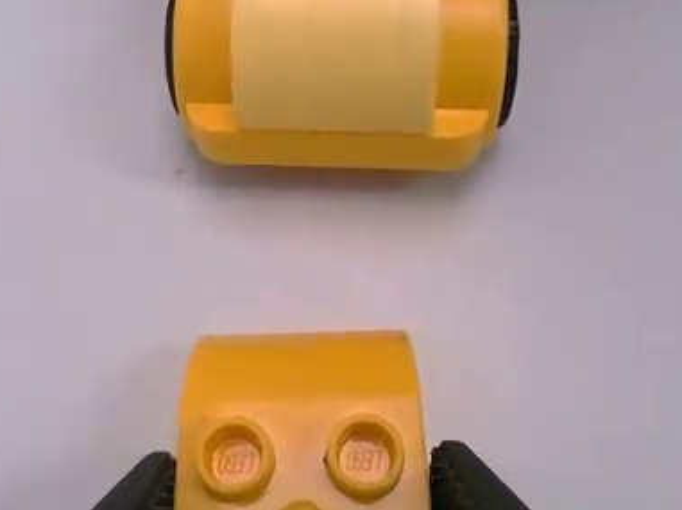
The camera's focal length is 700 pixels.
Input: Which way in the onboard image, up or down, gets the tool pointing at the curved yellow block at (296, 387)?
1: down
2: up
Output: 2
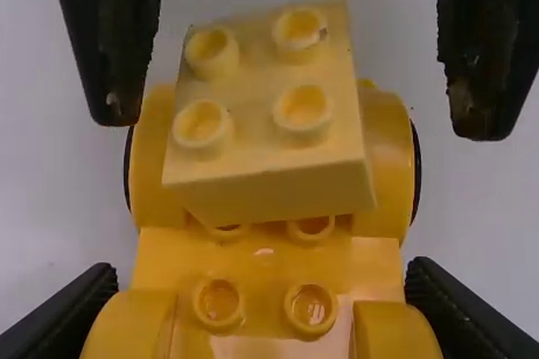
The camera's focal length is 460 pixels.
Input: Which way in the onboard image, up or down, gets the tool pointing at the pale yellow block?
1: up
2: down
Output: 1
